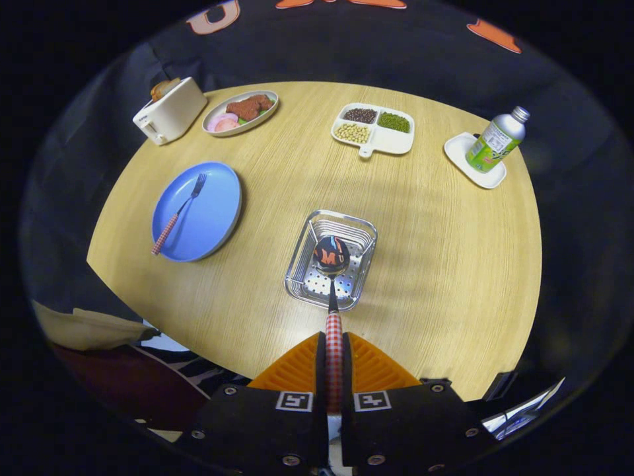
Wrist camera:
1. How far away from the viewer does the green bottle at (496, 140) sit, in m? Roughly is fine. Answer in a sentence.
The range from the camera to the green bottle at (496, 140) is 0.22 m.
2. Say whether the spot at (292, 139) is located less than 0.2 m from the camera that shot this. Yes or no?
No
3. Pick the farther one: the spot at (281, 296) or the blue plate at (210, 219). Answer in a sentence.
From the camera's viewpoint, the farther of the spot at (281, 296) and the blue plate at (210, 219) is the blue plate at (210, 219).
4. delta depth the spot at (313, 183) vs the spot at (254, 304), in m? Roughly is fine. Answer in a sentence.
Subtracting the depth of the spot at (254, 304) from that of the spot at (313, 183) gives 0.05 m.
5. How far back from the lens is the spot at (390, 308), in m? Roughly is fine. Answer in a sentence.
Looking through the camera, the spot at (390, 308) is about 0.28 m away.
